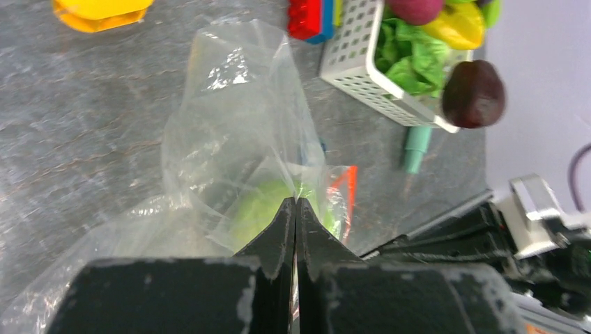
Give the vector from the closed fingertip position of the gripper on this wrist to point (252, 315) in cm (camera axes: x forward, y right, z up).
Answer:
(-11.5, -0.3, 0.2)

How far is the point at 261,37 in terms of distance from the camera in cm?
30.8

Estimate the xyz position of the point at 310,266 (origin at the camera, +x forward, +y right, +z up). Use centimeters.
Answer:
(7.2, 0.2, -2.4)

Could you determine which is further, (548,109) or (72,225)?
(548,109)

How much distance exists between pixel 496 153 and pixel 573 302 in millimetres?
451

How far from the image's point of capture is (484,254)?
0.973ft

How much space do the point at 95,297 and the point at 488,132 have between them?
841 mm

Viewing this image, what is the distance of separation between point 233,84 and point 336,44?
0.133 metres

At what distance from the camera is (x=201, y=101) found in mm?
273

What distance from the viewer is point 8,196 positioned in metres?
0.200

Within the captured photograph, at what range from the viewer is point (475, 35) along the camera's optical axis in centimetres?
36.3

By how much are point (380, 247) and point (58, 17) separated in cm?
45.2

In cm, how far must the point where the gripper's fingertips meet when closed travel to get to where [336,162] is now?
24.9

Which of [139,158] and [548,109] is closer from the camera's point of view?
[139,158]

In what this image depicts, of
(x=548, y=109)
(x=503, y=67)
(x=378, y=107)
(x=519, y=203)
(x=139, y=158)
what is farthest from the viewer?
(x=503, y=67)

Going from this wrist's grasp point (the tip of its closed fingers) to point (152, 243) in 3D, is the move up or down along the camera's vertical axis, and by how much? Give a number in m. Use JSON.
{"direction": "down", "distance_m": 0.046}

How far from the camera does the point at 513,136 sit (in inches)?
26.93

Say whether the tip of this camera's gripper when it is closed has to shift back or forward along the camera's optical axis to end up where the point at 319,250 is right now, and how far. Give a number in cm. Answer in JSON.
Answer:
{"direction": "back", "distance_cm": 6.4}

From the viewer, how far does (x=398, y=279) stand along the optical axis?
0.105 ft

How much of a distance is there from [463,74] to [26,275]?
459 mm

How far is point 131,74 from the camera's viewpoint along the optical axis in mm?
240

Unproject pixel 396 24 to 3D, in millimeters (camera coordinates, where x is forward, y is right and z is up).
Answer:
(309, 99, 148)

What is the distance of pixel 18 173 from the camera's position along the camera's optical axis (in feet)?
0.663

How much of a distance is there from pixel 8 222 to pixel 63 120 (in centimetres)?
7.7

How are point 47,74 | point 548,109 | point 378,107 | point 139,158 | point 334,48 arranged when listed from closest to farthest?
point 47,74
point 139,158
point 334,48
point 378,107
point 548,109

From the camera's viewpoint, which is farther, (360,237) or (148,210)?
(360,237)

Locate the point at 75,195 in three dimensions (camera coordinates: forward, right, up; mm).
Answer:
(222, -167, -20)
